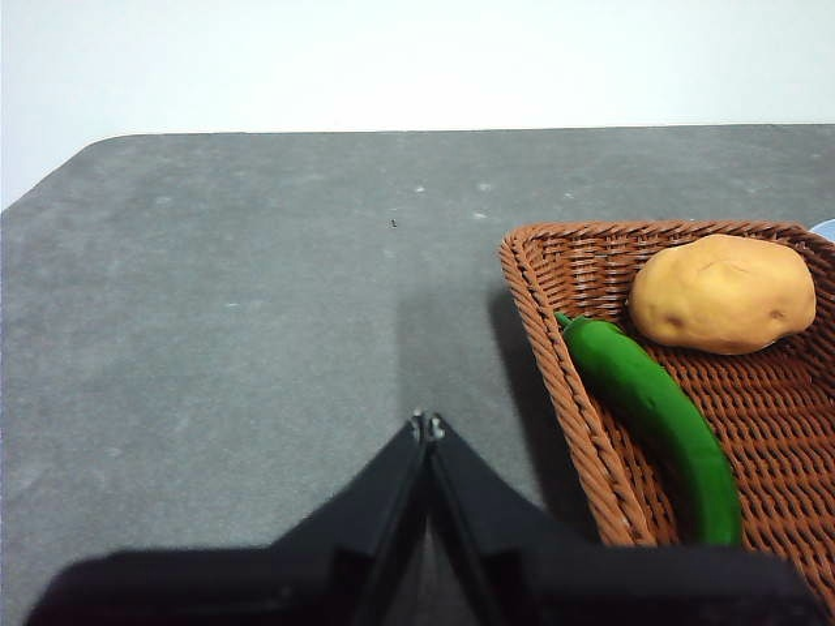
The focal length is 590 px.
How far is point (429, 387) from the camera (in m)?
0.33
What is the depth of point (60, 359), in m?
0.34
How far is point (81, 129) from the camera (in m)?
0.70
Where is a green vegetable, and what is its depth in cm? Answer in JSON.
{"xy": [659, 417], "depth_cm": 25.4}
